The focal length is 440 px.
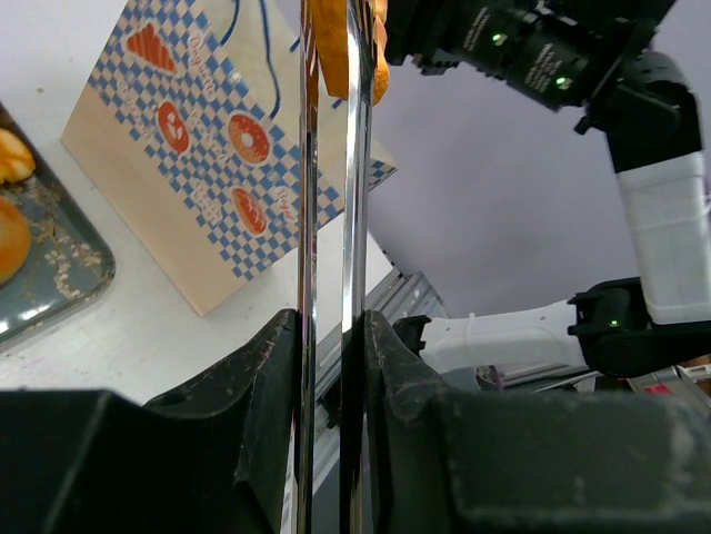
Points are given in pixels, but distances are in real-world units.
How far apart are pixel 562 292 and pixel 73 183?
771 millimetres

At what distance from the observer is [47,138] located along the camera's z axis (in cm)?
52.0

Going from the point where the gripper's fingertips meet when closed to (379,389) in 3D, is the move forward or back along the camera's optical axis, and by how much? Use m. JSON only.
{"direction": "back", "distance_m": 0.067}

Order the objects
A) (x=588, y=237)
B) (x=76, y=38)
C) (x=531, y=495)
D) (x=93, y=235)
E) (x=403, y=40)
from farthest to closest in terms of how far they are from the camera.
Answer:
(x=588, y=237) → (x=76, y=38) → (x=93, y=235) → (x=403, y=40) → (x=531, y=495)

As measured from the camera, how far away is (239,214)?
455 mm

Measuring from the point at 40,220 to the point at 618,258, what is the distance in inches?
31.93

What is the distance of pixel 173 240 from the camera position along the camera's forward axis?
51.8 cm

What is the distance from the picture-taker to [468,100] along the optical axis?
2.336 feet

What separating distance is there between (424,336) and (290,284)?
0.731 feet

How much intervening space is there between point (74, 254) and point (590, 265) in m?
0.755

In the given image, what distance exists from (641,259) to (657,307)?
54mm

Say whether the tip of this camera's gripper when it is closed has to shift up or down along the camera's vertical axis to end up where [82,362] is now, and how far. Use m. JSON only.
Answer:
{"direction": "down", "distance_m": 0.079}

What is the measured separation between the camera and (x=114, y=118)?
1.562ft

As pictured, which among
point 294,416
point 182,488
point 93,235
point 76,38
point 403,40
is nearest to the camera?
point 182,488

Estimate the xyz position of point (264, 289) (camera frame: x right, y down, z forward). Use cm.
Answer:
(-12.1, 2.7, 64.4)

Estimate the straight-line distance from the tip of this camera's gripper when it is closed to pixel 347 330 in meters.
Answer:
0.012

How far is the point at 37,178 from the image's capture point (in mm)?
491

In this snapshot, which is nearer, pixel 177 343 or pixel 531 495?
pixel 531 495

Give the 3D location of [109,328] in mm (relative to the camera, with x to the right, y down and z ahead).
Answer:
(-265, 64, 483)

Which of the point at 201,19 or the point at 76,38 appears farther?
the point at 76,38

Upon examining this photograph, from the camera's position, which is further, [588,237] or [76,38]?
[588,237]

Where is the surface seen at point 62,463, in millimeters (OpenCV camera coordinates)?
(-22, 15, 33)

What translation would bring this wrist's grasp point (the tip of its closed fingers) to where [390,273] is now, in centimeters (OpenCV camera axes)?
(9.1, -1.3, 71.3)

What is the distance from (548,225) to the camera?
734mm

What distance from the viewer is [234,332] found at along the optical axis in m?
0.584

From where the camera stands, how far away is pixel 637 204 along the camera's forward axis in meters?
0.367
